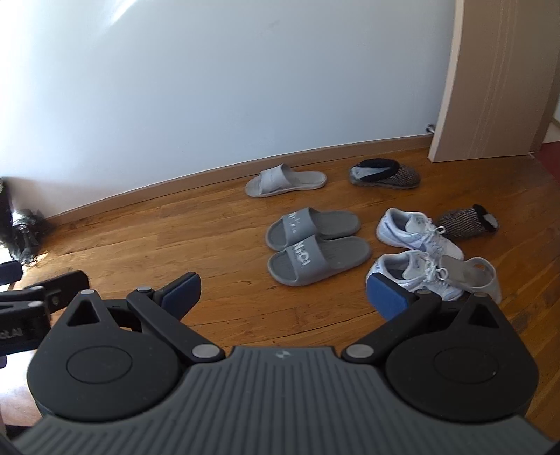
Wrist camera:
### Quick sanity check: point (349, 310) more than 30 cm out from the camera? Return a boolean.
true

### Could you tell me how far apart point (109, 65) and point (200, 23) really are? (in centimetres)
Measured point to point, point (109, 65) and point (200, 23) are 27.8 cm apart.

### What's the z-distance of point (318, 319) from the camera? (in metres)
In camera coordinates, point (318, 319) has a depth of 0.591 m.

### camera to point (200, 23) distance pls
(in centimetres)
From the lens, point (200, 23) is about 48.2 cm away.

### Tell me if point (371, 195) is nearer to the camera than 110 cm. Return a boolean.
true

